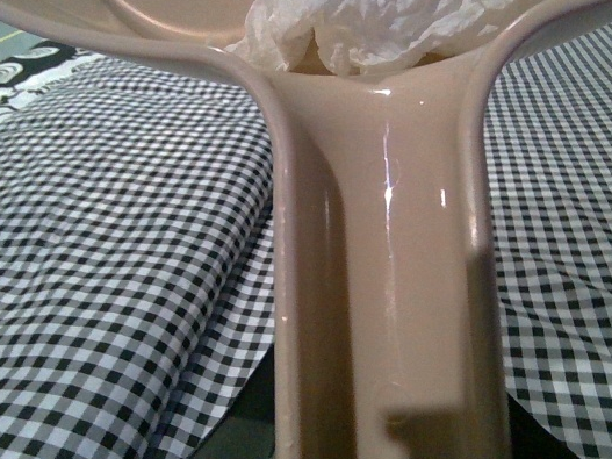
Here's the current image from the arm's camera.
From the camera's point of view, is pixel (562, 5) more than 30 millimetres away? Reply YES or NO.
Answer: YES
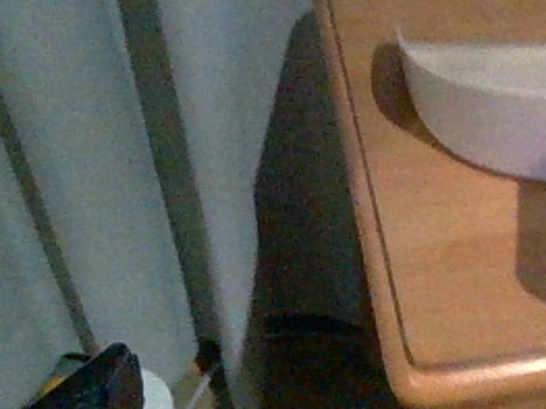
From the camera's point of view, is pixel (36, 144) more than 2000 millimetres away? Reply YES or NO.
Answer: NO
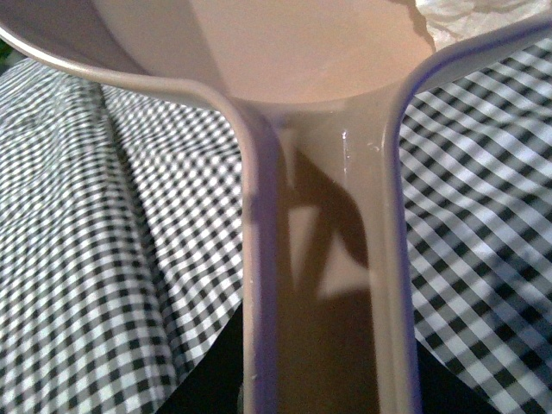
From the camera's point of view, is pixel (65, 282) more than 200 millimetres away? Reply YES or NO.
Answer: YES
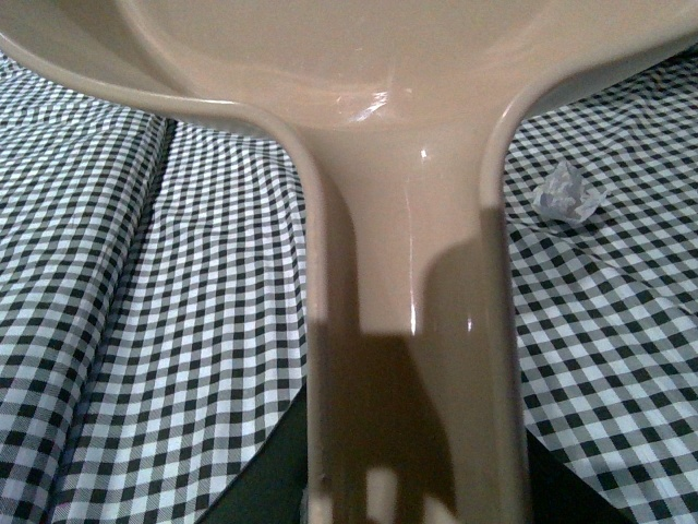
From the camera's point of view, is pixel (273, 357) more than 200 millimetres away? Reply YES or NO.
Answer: YES
